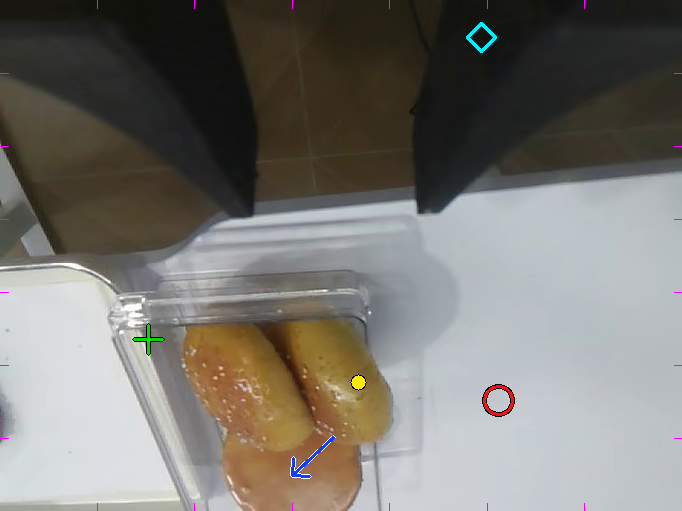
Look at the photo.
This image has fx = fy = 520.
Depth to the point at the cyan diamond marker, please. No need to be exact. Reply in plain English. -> The point at the cyan diamond marker is at a depth of 69 millimeters.
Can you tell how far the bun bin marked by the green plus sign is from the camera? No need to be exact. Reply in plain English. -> The bun bin marked by the green plus sign is at a depth of 303 millimeters.
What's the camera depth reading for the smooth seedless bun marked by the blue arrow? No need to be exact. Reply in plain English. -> The camera sees the smooth seedless bun marked by the blue arrow at a depth of 346 millimeters.
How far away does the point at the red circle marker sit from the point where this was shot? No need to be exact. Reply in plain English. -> From the viewpoint of this photo, the point at the red circle marker is 367 millimeters away.
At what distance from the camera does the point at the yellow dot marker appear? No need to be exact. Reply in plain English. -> The point at the yellow dot marker has a depth from the camera of 264 millimeters.
